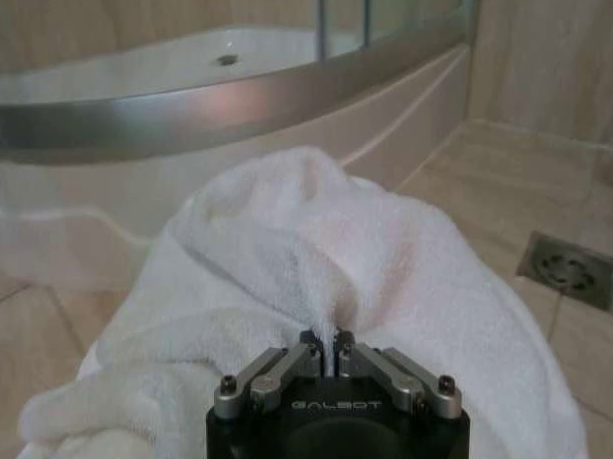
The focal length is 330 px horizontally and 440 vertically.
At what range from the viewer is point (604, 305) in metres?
0.390

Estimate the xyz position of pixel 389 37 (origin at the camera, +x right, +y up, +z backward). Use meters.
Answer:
(0.137, 0.238, -0.535)

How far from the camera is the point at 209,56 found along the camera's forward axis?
3.379 feet

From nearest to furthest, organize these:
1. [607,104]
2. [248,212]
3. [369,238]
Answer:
[369,238]
[248,212]
[607,104]

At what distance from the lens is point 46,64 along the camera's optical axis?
0.865 metres

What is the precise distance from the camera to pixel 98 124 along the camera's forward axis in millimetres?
402

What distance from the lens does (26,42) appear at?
82.8 centimetres

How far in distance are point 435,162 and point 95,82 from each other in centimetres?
88.5

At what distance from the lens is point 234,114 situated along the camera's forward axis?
425 millimetres

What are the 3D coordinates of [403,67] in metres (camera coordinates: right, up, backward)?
(0.171, 0.214, -0.571)

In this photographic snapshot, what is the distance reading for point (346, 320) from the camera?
0.211 meters

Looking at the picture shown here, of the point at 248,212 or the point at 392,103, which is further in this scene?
the point at 392,103

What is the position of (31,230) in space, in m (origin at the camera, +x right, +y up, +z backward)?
(-0.412, -0.001, -0.483)

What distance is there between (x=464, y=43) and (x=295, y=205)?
0.647 meters

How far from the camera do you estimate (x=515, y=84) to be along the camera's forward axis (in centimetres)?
68.2

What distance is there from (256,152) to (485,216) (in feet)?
1.242

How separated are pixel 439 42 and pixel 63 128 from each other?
0.656 meters

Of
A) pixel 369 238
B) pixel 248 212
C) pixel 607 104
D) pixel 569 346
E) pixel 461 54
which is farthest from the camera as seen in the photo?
pixel 461 54

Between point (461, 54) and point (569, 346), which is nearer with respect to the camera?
point (569, 346)

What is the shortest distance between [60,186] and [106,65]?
629 mm

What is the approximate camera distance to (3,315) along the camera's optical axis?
0.472 m

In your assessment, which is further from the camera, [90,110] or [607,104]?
[607,104]

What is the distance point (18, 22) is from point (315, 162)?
3.092 feet
